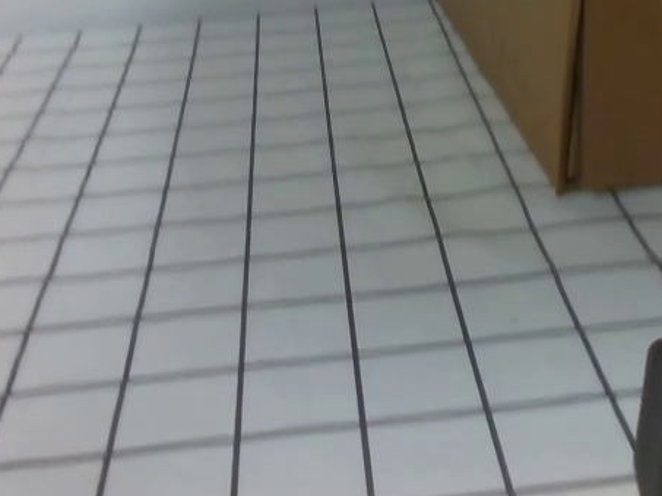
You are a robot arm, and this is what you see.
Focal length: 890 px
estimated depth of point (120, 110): 547 mm
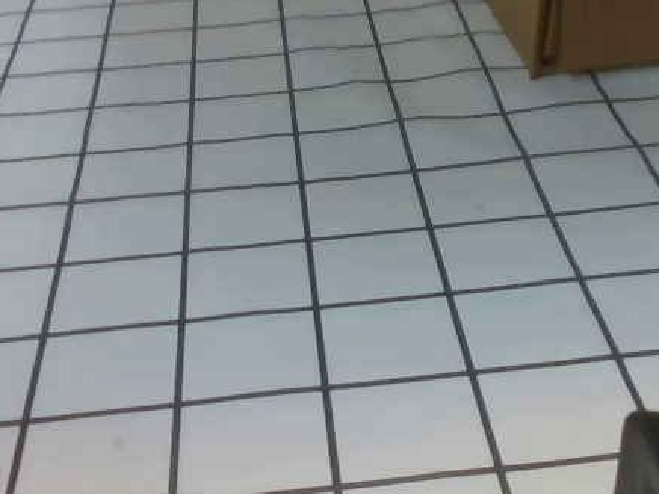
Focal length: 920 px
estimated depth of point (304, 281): 315 mm
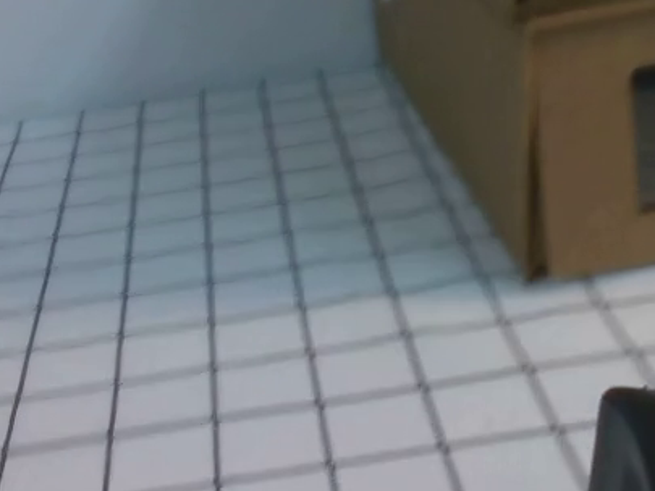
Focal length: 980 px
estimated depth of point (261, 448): 393 mm
